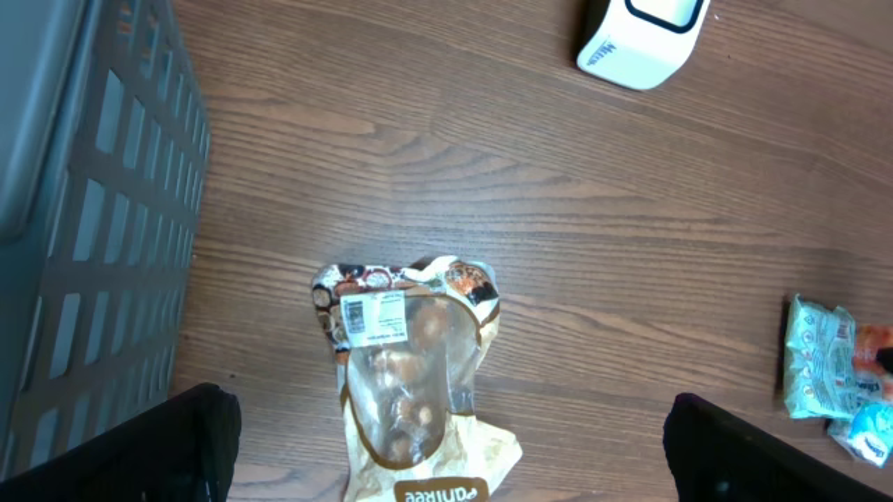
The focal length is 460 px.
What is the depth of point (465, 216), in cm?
39.6
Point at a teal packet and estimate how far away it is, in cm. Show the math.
Position in the image: (823, 395)
Opposite edges: (823, 308), (823, 417)
Size in the image = 417 − 308 = 109 px
Real size ≈ 10.9 cm
Distance from the camera = focal length × real size ÷ size in the image = 460 × 10.9 ÷ 109 = 46.0 cm
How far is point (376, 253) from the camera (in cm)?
37.5
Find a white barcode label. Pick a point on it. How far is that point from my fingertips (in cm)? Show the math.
Where the fingertips would meet: at (444, 412), depth ≈ 9.5 cm
White barcode label: at (373, 311), depth ≈ 34.0 cm
Forward = object depth − fingertip depth = 34.0 − 9.5 = 24.5 cm
Right of the fingertips ≈ -5.6 cm
Down from the fingertips ≈ 1.1 cm
Distance = √(forward² + right² + down²) = √(24.5² + (-5.6)² + 1.1²) = 25.2 cm
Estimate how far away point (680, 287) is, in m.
0.45
